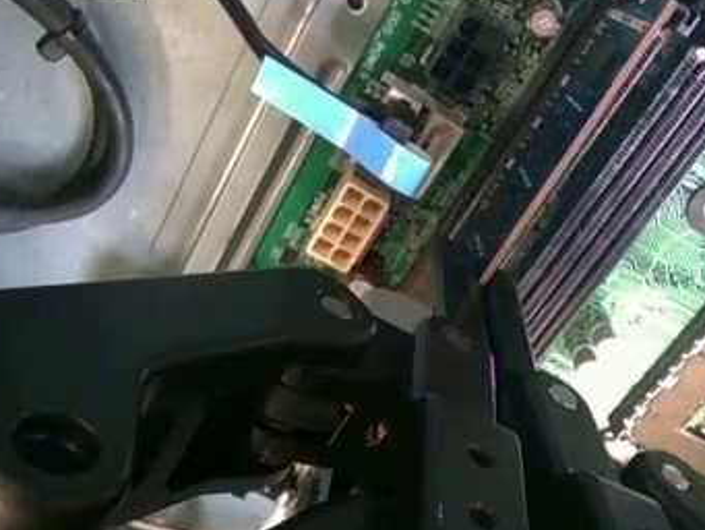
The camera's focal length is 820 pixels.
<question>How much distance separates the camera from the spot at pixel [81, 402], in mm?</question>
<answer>76 mm</answer>
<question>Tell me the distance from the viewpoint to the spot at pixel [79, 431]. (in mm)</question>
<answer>74 mm</answer>
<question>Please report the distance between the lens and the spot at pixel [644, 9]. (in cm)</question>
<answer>13.8 cm</answer>
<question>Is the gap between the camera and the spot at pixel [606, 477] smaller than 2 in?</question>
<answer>Nope</answer>
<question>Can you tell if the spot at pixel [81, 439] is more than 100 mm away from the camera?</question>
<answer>Nope</answer>
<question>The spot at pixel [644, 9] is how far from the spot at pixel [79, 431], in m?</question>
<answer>0.114 m</answer>
